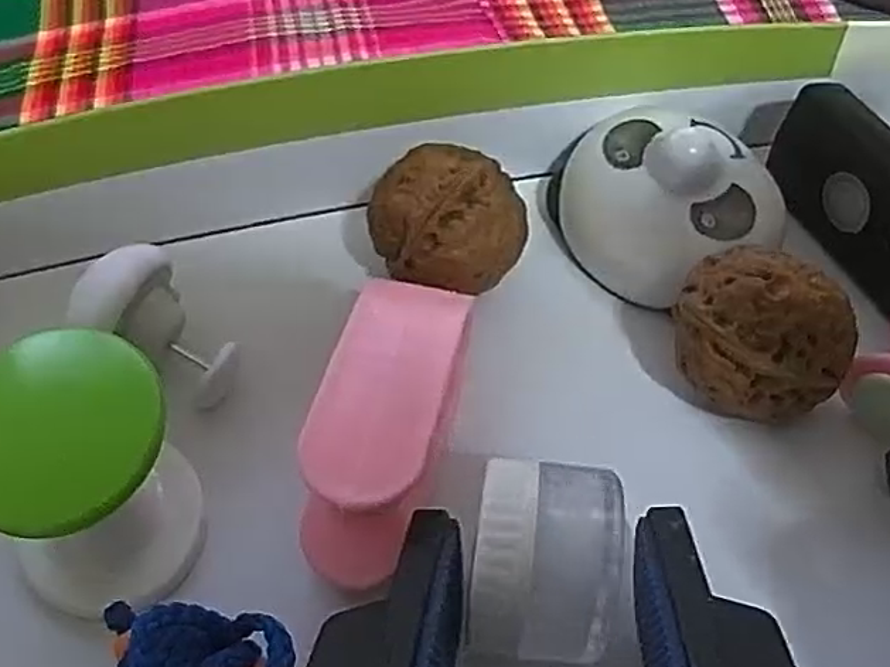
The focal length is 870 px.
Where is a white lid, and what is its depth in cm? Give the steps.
Location: (552, 557)
Opposite edges: (547, 664), (552, 463)
Size in pixels = √((552 - 547)² + (664 - 463)²) = 201 px
Real size ≈ 2.6 cm
Depth = focal length × real size / size in pixels = 870 × 2.6 / 201 = 11.3 cm
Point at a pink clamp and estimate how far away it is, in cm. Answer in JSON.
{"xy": [391, 408], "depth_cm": 11.8}
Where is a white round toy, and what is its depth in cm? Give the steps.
Location: (667, 200)
Opposite edges: (565, 253), (751, 148)
Size in pixels = √((751 - 565)² + (253 - 148)²) = 214 px
Real size ≈ 4.1 cm
Depth = focal length × real size / size in pixels = 870 × 4.1 / 214 = 16.7 cm
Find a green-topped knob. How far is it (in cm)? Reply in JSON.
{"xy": [58, 408], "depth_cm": 10.3}
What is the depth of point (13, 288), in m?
0.147
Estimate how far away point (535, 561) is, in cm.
10.2
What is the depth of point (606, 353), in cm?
15.7
